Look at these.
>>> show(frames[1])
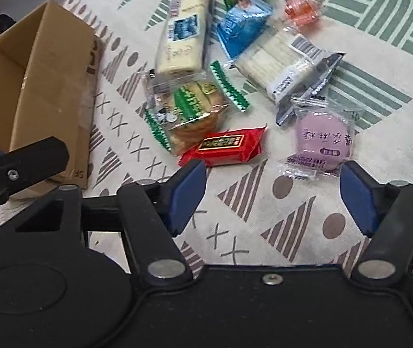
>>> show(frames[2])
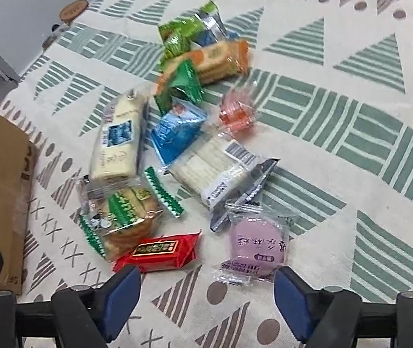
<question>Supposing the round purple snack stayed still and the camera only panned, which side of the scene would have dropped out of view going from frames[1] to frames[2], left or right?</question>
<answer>left</answer>
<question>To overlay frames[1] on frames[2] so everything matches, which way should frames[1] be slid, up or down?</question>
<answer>down</answer>
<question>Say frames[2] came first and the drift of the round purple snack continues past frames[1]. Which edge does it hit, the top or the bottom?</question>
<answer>the top</answer>
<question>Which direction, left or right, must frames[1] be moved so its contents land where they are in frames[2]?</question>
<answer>left</answer>
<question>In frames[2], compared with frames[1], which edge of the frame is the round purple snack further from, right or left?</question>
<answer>right</answer>
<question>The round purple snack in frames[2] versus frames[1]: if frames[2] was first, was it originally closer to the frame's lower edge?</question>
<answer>yes</answer>
